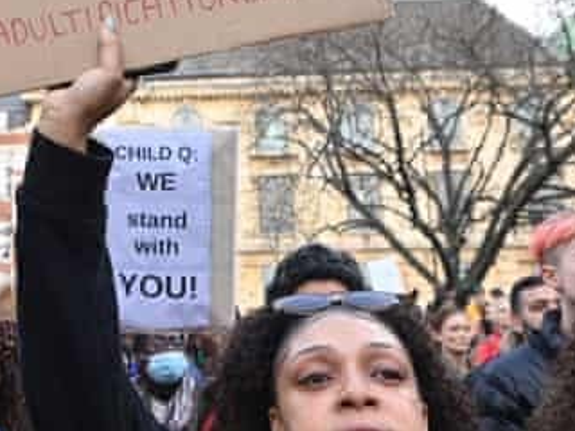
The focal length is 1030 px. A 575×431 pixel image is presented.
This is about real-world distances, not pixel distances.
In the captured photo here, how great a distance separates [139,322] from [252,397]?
3.11 meters

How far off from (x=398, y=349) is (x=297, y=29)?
0.69 meters

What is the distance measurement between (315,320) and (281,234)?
2759 cm

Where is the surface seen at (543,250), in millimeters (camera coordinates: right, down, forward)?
(1087, 143, 4505)

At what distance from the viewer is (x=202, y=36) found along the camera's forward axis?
2.04 metres

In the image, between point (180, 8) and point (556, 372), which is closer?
point (180, 8)

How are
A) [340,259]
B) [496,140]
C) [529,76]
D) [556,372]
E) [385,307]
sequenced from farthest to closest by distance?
[496,140], [529,76], [340,259], [556,372], [385,307]

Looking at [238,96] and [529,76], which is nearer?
[529,76]

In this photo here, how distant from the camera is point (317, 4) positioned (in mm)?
2108

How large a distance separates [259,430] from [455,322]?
5.65m

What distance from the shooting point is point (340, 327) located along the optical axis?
2187mm

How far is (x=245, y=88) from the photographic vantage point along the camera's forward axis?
33964 millimetres

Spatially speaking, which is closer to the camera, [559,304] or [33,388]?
[33,388]

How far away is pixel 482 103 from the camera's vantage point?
19274 mm

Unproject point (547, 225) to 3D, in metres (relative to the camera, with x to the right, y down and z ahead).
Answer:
(1.11, 0.04, 4.53)

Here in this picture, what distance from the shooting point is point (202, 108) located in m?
37.5

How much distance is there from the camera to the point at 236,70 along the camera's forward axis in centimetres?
3691

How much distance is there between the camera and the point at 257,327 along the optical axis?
251cm

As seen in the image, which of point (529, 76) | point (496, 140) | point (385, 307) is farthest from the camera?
point (496, 140)

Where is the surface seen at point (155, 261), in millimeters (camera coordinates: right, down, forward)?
(-730, 249, 5637)

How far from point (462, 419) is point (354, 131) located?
17.2 metres

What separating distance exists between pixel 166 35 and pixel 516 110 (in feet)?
59.8

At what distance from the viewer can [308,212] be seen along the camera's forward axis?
1139 inches
